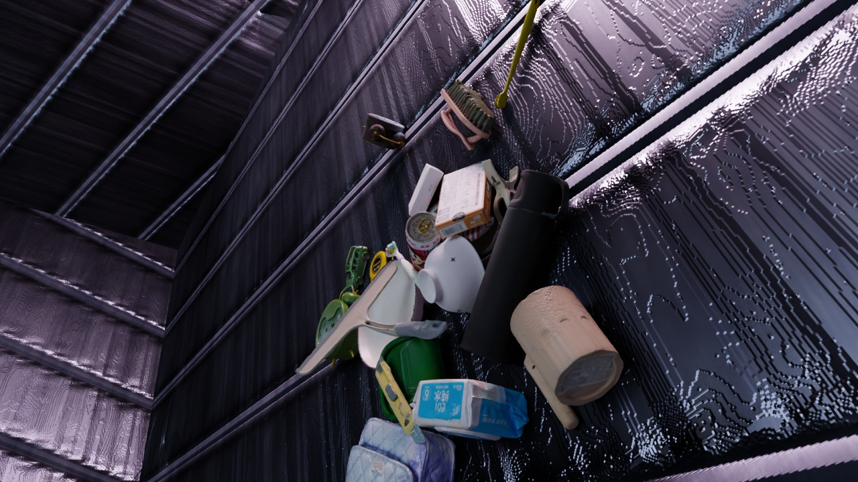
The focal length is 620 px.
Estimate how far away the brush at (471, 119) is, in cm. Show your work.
Edge pixels: (449, 83), (487, 138)
True size across the line of sight: about 11.1 cm
Apparent size = sqrt((487 - 449)^2 + (138 - 83)^2) = 67 px
Distance from the camera = focal length * true size / apparent size = 620 * 11.1 / 67 = 102.7 cm
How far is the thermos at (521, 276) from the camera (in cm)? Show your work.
Edge pixels: (548, 174), (486, 359)
True size across the line of sight: about 24.7 cm
Apparent size = sqrt((548 - 486)^2 + (359 - 174)^2) = 195 px
Distance from the camera = focal length * true size / apparent size = 620 * 24.7 / 195 = 78.5 cm
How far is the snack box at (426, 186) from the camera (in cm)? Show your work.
Edge pixels: (432, 165), (410, 216)
True size across the line of sight: about 9.4 cm
Apparent size = sqrt((432 - 410)^2 + (216 - 165)^2) = 56 px
Distance from the camera = focal length * true size / apparent size = 620 * 9.4 / 56 = 104.1 cm
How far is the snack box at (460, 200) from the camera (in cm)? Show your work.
Edge pixels: (481, 162), (443, 238)
True size across the line of sight: about 12.5 cm
Apparent size = sqrt((481 - 443)^2 + (238 - 162)^2) = 85 px
Distance from the camera = focal length * true size / apparent size = 620 * 12.5 / 85 = 91.2 cm
